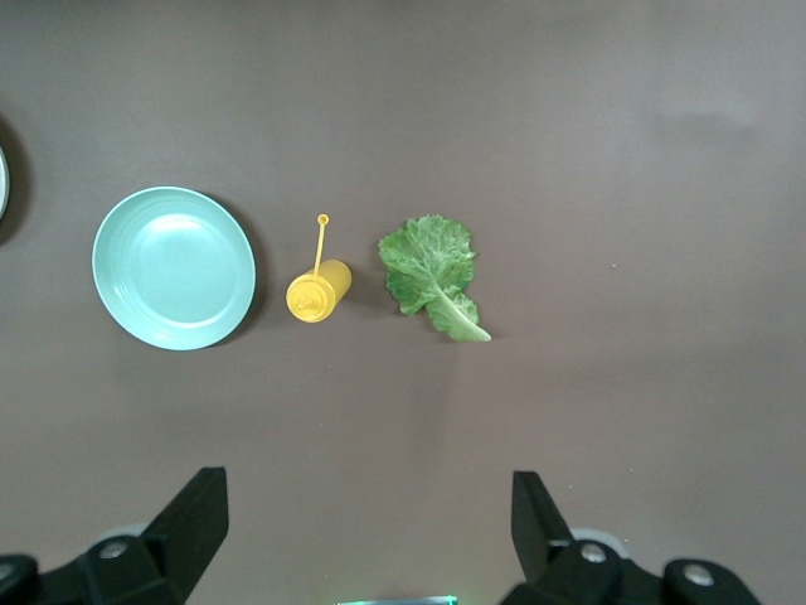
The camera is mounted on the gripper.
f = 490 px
- Is the gripper currently to the right of the yellow squeeze bottle, so that it must move left?
- yes
- up/down in my cam frame to face the green lettuce leaf
Reply in plain English.
- To point right at the green lettuce leaf, the image-frame shift for the gripper is up.
- how far forward along the gripper's axis is the yellow squeeze bottle relative to the finger tips
Measure in m. Reply in plain English.
- The axial distance from the jaws to the yellow squeeze bottle is 0.305m.
- State the lateral offset of the green lettuce leaf with respect to the gripper tips. Measure in m. Reply in plain English.
- Centering the tool tip on the green lettuce leaf calls for a sideways translation of 0.039m to the right.
- Which way, up or down in its own camera frame, should the end effector shift to point directly at the yellow squeeze bottle? Reply in plain English.
- For pointing at the yellow squeeze bottle, the required shift in the wrist image is up.
